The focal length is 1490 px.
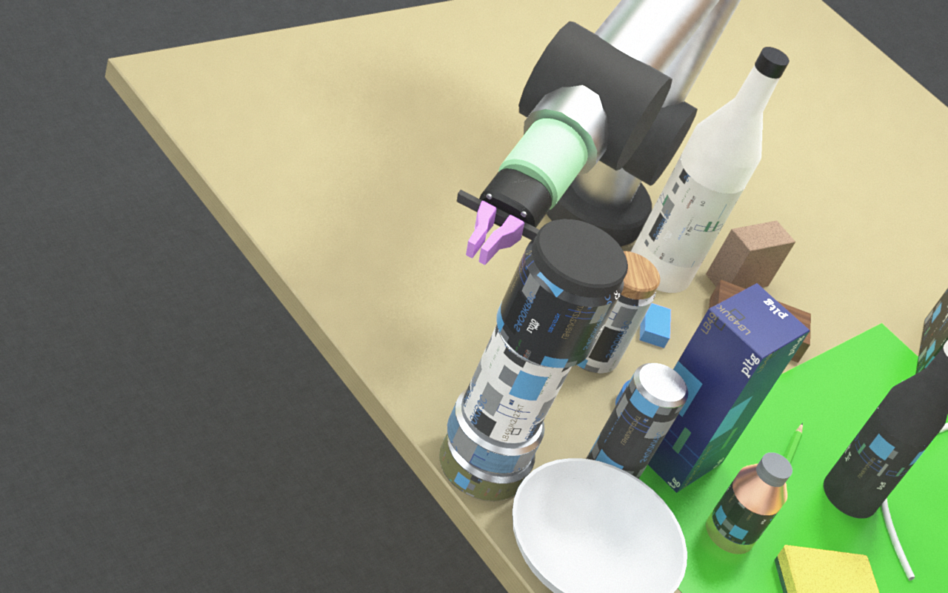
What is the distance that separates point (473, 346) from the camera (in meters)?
1.50

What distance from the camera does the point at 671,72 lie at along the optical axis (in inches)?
62.00

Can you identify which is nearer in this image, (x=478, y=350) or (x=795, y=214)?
(x=478, y=350)

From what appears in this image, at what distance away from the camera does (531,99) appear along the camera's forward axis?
1.35 m

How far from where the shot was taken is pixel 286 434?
85.18 inches

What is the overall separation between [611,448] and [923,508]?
378 mm

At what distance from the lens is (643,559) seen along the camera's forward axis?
1.36 meters

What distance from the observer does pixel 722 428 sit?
4.563 feet

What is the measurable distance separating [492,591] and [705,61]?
849 millimetres

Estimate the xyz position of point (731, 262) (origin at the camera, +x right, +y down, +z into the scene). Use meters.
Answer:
(0.288, -0.038, 1.668)

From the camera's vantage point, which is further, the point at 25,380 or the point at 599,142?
the point at 25,380

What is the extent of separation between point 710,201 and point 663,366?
0.28 metres

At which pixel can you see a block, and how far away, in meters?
[656,326], 1.590 meters

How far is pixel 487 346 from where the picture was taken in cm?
129.3

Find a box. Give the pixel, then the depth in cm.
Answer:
[751, 255], 164.9 cm

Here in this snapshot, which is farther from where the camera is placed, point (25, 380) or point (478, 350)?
point (25, 380)

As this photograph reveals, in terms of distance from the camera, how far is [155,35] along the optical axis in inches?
107.78

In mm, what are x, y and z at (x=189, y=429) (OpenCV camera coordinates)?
(-403, 188, 2114)

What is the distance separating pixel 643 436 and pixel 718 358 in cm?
9.8
